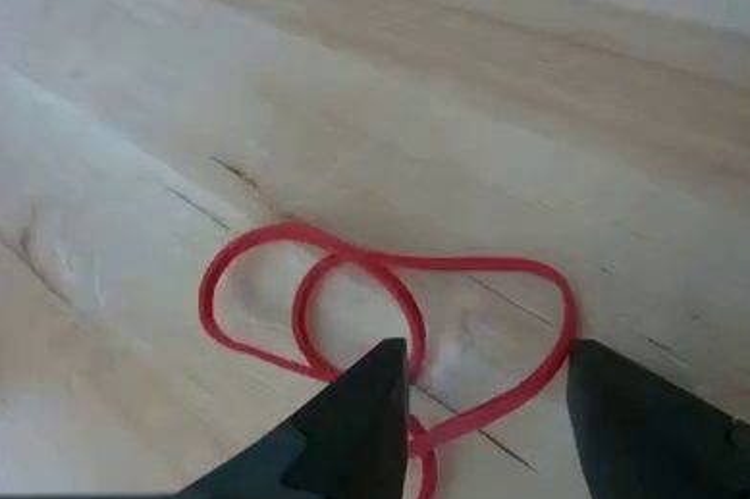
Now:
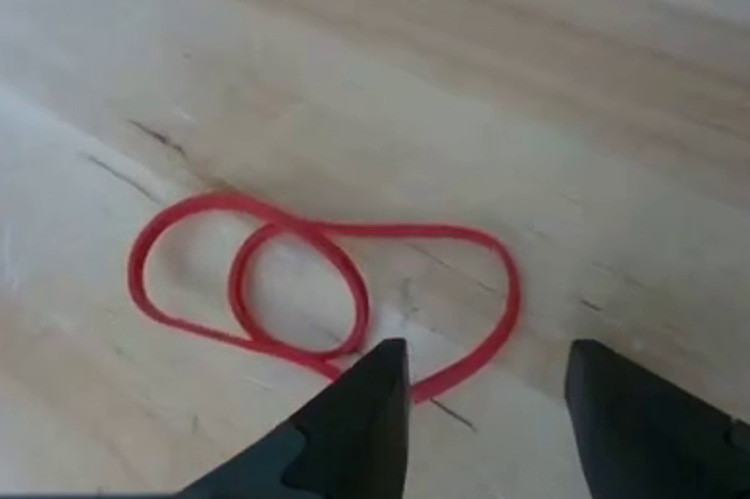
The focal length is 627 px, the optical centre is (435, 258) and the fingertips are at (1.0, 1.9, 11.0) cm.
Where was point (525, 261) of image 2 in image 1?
[584, 293]
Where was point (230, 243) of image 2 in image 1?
[296, 273]
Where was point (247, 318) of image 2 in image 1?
[309, 346]
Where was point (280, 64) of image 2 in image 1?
[351, 100]
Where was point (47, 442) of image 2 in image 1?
[121, 460]
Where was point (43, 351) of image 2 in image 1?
[124, 373]
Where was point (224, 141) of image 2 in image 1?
[296, 175]
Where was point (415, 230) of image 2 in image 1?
[476, 262]
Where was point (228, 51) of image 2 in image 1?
[303, 88]
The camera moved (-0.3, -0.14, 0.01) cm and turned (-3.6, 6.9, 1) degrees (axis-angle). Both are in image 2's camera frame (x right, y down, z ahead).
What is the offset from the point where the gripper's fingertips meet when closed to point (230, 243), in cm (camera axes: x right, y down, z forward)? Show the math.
Match in image 1: (296, 273)
Lens distortion: small, but the point shifts too little to triangulate reliably
Depth by eye ~ 13.1 cm
Right of the camera = (x - centre x) * depth / focal length = (230 - 435) * 13.1 / 627 = -4.3 cm
Down from the camera = (y - centre y) * depth / focal length = (243 - 258) * 13.1 / 627 = -0.3 cm
Offset = (right, down, depth) - fingertips = (-4.3, -0.3, 13.1) - (1.0, 1.9, 11.0) = (-5.3, -2.2, 2.1) cm
If I closed now, would that point be between the fingertips? no
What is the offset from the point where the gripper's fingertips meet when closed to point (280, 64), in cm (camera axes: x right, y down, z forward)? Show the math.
Match in image 1: (351, 100)
Lens distortion: small
Without the rotation = (351, 100) rotated by (3.6, -6.9, -1) degrees = (267, 55)
Shift in x = 267 - 280 = -13 px
Pixels from centre = 267 - 435 = -168 px
Depth = (focal length * move right - pixels from centre * move ahead) / shift = (627 * (-0.3) - (-168) * 0.01) / (-13) = (-188.1 - (-1.68)) / (-13) = -186.42 / (-13) = 14.3 cm
Right of the camera = (x - centre x) * depth / focal length = (280 - 435) * 14.3 / 627 = -3.5 cm
Down from the camera = (y - centre y) * depth / focal length = (64 - 258) * 14.3 / 627 = -4.4 cm
Offset = (right, down, depth) - fingertips = (-3.5, -4.4, 14.3) - (1.0, 1.9, 11.0) = (-4.5, -6.3, 3.3) cm
If I closed now, would that point be between the fingertips? no
